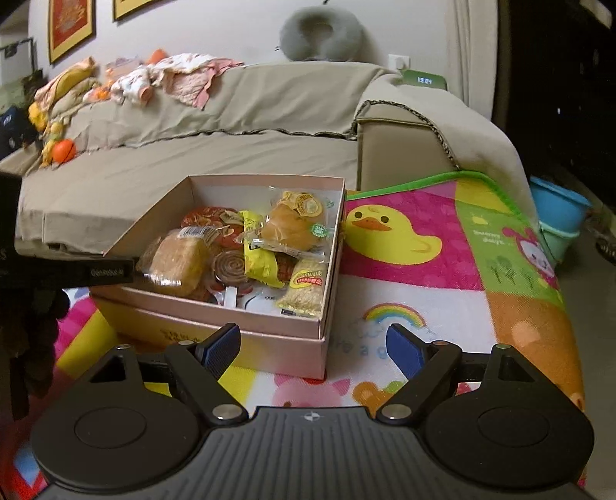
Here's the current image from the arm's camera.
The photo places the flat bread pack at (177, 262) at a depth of 23.2 cm.
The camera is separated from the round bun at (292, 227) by 25.2 cm.
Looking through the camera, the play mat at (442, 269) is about 29.0 cm away.
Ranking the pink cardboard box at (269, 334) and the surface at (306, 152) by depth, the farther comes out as the surface at (306, 152).
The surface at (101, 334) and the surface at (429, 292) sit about 32.9 cm from each other.
